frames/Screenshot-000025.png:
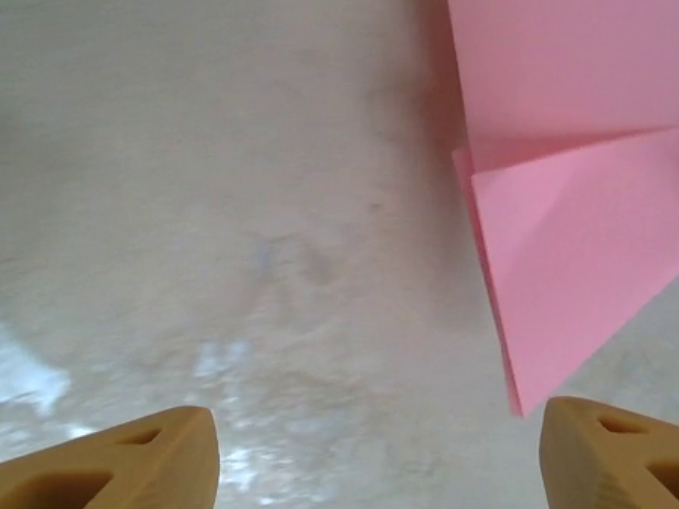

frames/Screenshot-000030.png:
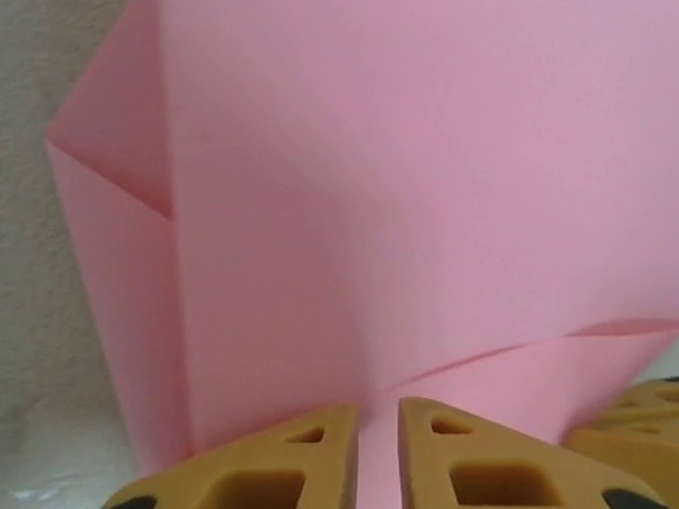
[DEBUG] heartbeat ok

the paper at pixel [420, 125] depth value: 12.5 cm
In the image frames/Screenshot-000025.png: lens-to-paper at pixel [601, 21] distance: 14.9 cm
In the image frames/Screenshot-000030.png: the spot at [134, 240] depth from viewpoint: 10.1 cm
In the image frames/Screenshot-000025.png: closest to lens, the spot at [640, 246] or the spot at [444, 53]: the spot at [640, 246]
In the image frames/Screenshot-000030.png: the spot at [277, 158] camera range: 10.6 cm
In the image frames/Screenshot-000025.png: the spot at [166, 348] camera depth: 16.3 cm
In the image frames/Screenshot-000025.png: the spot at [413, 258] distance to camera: 20.8 cm
